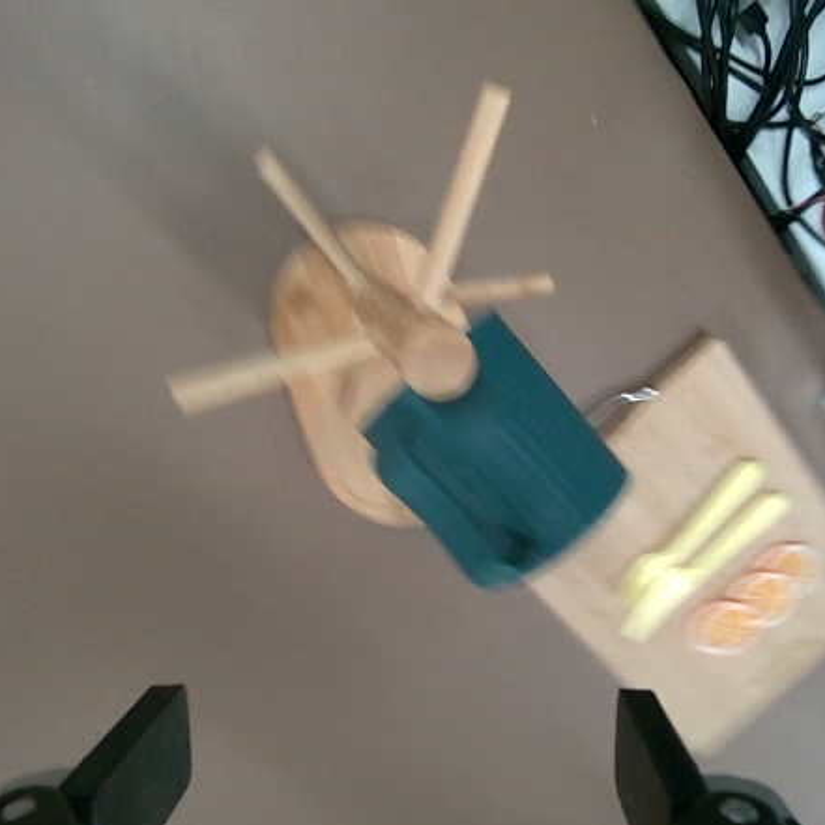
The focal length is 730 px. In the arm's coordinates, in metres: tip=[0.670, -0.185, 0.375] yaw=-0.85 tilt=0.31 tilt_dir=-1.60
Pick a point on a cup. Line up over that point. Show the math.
Cup: pixel (496, 468)
Where the gripper would land: (311, 399)
Gap right in the picture ≈ 0.056 m
Gap up in the picture ≈ 0.023 m (as if seen from straight overhead; perspective puts the point's pixel below the landing spot)
Picture right, in the arm's axes = (cos(yaw), sin(yaw)) = (cos(-0.85), sin(-0.85)) = (0.660, -0.751)
Picture up, in the arm's axes = (-sin(yaw), cos(yaw)) = (0.751, 0.660)
Move = gap right × picture right + gap up × picture up = 0.056 × (0.660, -0.751) + 0.023 × (0.751, 0.660) = (0.054, -0.027) m
New position = tip + move = (0.670, -0.185) + (0.054, -0.027) = (0.724, -0.212) m
Distance to move = √(0.054² + (-0.027)²) = 0.060 m
Lined up before the move (within 0.02 m)? 0.060 ≥ 0.02, so no
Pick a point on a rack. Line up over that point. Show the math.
Rack: pixel (405, 326)
Where the gripper would land: (311, 399)
Gap right in the picture ≈ 0.026 m
Gap up in the picture ≈ 0.075 m
Picture right, in the arm's axes = (cos(yaw), sin(yaw)) = (cos(-0.85), sin(-0.85)) = (0.660, -0.751)
Picture up, in the arm's axes = (-sin(yaw), cos(yaw)) = (0.751, 0.660)
Move = gap right × picture right + gap up × picture up = 0.026 × (0.660, -0.751) + 0.075 × (0.751, 0.660) = (0.073, 0.030) m
New position = tip + move = (0.670, -0.185) + (0.073, 0.030) = (0.743, -0.155) m
Distance to move = √(0.073² + 0.030²) = 0.079 m
Lined up before the move (within 0.02 m)? 0.079 ≥ 0.02, so no
